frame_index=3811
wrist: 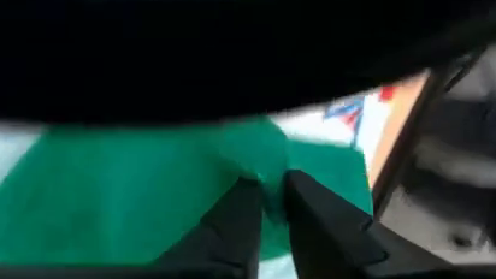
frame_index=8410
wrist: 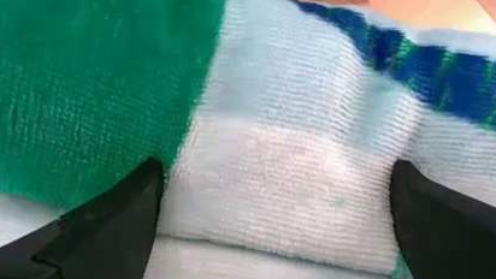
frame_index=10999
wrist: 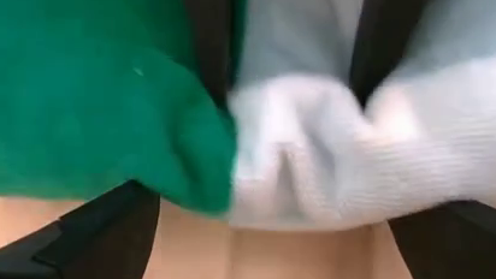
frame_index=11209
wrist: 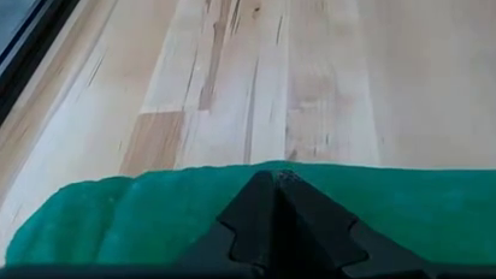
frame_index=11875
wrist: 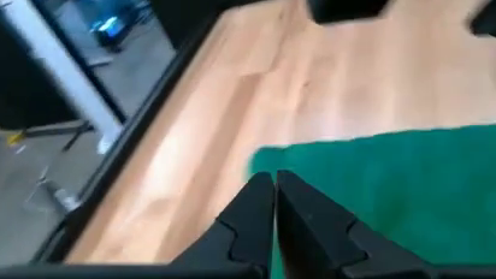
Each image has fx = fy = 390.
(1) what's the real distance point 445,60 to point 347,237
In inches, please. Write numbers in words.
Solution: sixteen inches
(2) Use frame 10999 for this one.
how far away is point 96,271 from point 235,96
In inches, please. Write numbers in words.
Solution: two inches
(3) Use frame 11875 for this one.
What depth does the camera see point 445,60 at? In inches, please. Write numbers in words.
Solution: sixteen inches
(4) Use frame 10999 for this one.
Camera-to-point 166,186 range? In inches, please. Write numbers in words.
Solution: four inches
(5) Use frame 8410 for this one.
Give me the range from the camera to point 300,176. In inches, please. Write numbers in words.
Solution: four inches
